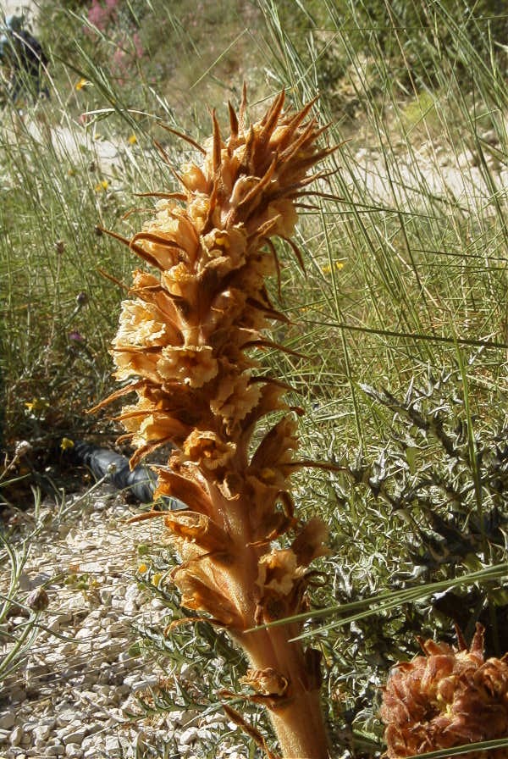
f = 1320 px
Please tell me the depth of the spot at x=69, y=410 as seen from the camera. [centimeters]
Around 191.5 centimeters.
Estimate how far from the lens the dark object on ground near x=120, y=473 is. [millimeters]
Around 1743 millimeters.
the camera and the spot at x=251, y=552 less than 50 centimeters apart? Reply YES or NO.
NO.
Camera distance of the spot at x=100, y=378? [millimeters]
Around 1883 millimeters.
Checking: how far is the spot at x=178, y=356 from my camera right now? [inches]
About 39.4 inches.
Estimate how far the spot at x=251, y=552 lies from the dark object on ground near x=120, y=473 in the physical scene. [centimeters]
Roughly 73.4 centimeters in a straight line.
